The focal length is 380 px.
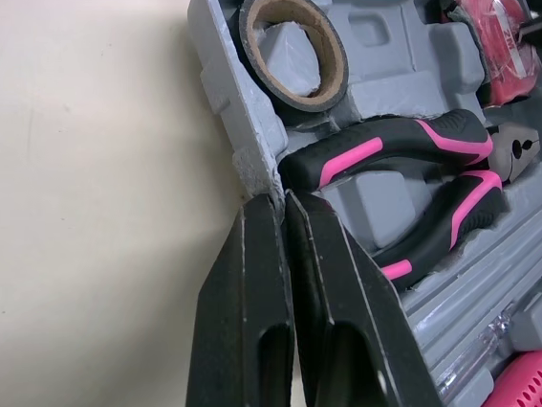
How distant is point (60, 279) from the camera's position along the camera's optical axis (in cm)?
9.7

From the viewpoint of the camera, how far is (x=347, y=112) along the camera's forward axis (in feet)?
0.425

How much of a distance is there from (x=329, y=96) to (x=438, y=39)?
3.57 inches

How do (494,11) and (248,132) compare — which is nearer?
(248,132)

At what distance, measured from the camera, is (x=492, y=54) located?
0.181m

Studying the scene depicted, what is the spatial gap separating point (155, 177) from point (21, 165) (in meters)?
0.035

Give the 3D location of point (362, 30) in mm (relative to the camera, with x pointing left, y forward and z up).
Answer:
(-37, 151, 70)

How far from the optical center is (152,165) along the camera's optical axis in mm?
112

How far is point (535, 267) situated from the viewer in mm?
176

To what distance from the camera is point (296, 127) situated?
0.121 m

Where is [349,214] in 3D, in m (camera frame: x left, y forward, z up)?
(-0.026, 0.127, -0.003)

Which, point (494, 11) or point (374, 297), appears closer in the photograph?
point (374, 297)

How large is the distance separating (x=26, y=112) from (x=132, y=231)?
0.044 m

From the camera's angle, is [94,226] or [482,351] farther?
[482,351]

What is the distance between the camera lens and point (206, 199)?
0.386ft

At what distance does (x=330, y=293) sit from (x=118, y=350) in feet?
0.226

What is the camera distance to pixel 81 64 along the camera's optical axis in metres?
0.108

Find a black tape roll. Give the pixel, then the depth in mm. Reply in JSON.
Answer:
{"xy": [335, 65], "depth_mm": 119}

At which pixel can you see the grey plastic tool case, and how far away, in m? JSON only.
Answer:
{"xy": [387, 41], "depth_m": 0.158}
